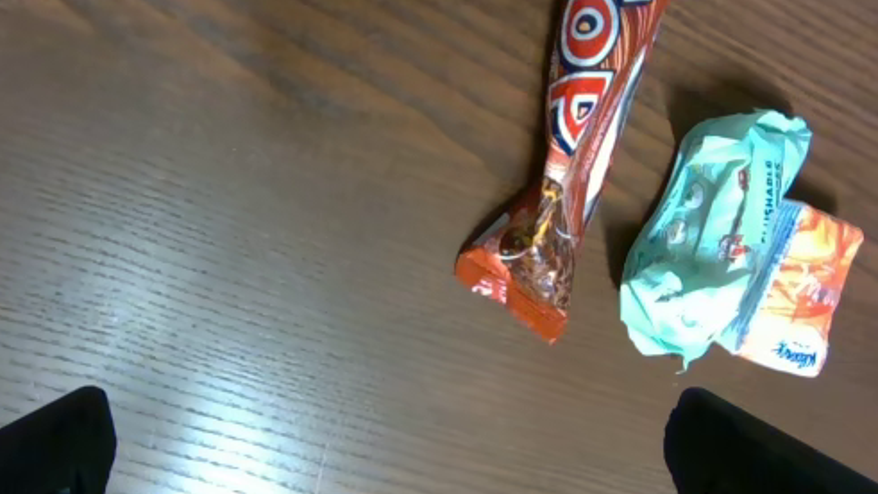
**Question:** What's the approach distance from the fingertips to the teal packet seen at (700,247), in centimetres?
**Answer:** 14 centimetres.

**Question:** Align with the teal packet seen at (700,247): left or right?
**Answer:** Right.

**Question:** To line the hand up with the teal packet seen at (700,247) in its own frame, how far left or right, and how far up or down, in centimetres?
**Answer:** 13 centimetres to the right and 5 centimetres down.

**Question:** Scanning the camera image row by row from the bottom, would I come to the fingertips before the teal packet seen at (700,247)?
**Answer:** Yes.

